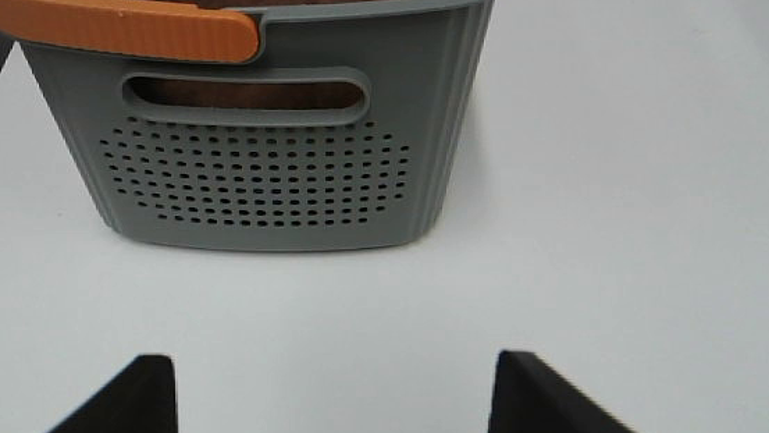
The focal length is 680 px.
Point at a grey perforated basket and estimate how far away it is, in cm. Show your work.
Pixel: (220, 178)
Edge pixels: (87, 183), (477, 61)
Apparent size = √((477 − 87)² + (183 − 61)²) = 409 px
Actual size ≈ 23.3 cm
Distance from the camera = focal length × actual size / apparent size = 680 × 23.3 / 409 = 38.7 cm
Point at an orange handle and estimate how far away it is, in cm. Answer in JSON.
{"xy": [143, 28], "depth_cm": 29.9}
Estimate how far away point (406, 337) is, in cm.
41.1
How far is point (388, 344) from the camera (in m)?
0.408
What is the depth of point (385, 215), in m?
0.417
